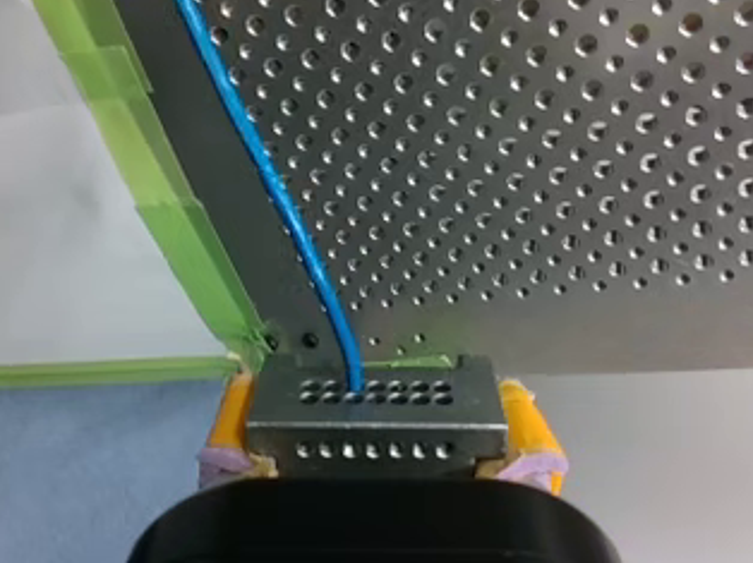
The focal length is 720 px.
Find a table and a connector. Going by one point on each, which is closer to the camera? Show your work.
Table: pixel (579, 168), depth ≈ 34.0 cm
Connector: pixel (377, 413), depth ≈ 11.1 cm
Depths: 11.1 < 34.0
Closer to the camera: connector
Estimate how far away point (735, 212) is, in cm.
33.6
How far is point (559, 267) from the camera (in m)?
0.381
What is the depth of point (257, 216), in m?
0.408
